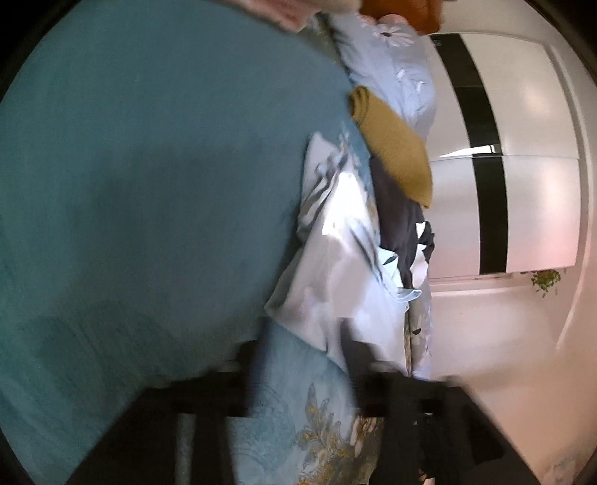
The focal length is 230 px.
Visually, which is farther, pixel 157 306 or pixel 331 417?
pixel 331 417

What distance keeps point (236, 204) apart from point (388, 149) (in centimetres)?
45.3

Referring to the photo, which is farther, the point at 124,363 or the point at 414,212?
the point at 414,212

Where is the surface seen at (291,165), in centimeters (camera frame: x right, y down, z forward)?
(-0.9, -9.0, 20.2)

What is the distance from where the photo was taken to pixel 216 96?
12.5 cm

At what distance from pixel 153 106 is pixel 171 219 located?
0.068 meters

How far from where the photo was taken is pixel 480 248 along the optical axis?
1519 mm

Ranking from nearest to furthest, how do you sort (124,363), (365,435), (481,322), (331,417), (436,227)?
(124,363) → (331,417) → (365,435) → (436,227) → (481,322)

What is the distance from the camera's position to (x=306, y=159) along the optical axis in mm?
220

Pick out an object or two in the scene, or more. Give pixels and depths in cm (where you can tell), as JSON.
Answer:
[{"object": "mustard knit", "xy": [394, 149], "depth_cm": 45.2}, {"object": "white-blue floral cloth", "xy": [335, 261]}, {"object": "teal sheet", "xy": [149, 186], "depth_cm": 8.8}, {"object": "navy garment", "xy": [399, 223], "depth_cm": 46.7}]

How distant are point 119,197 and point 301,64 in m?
0.320

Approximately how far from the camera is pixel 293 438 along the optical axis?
0.527ft

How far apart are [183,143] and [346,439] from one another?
1.251ft

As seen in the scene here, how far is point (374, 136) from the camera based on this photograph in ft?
1.435

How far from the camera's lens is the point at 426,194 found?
0.531 metres

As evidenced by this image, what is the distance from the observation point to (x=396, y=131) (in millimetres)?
429

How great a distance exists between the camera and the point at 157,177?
3.63 inches

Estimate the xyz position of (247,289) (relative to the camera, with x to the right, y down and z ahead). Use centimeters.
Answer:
(-3.3, 1.7, 14.0)
